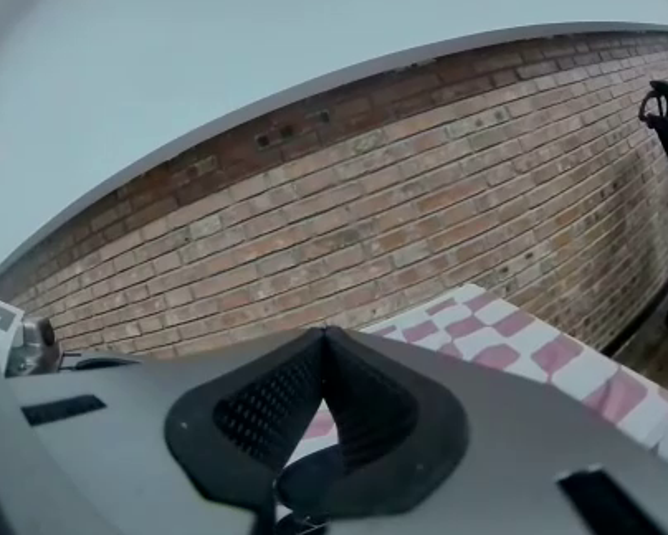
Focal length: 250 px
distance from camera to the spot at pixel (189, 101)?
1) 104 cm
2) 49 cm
2)
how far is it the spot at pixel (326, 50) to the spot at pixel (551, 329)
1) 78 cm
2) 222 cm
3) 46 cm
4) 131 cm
1)
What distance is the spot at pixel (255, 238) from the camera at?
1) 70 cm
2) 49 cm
1)
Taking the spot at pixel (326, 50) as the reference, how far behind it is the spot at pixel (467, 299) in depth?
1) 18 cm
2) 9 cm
1)
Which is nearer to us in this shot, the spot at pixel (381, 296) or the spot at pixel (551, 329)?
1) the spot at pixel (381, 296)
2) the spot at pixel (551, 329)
2)
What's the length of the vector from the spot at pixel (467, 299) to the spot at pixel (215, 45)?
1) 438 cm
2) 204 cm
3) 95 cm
3)
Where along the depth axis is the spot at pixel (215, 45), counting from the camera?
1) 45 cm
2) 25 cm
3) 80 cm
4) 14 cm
1)
